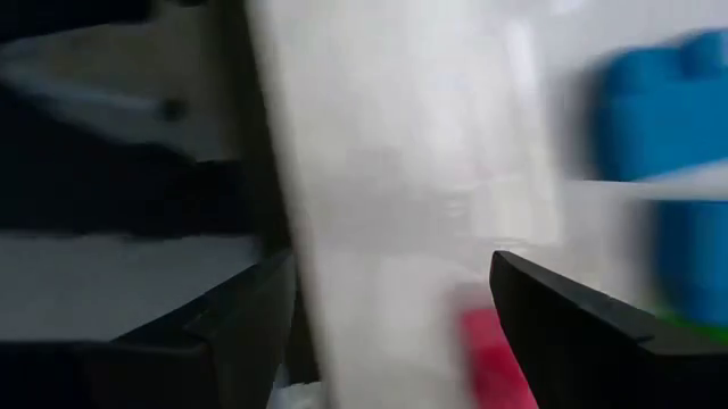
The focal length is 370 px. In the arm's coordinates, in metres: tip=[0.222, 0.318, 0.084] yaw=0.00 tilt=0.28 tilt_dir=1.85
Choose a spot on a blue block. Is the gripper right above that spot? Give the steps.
Blue block: pixel (661, 117)
Spot straight below the gripper: (394, 225)
Offset right in the picture ~ 0.115 m
Offset up in the picture ~ 0.052 m
Picture right, in the arm's axes = (cos(yaw), sin(yaw)) = (cos(0.00), sin(0.00)) = (1.000, 0.000)
Picture up, in the arm's axes = (-sin(yaw), cos(yaw)) = (0.000, 1.000)
Move = offset right * picture right + offset up * picture up = 0.115 * (1.000, 0.000) + 0.052 * (0.000, 1.000) = (0.115, 0.052) m
New position = tip + move = (0.222, 0.318) + (0.115, 0.052) = (0.337, 0.370) m
Length of the move = sqrt(0.115**2 + 0.052**2) = 0.126 m
Lined up (within 0.02 m)? 0.126 >= 0.02, so no
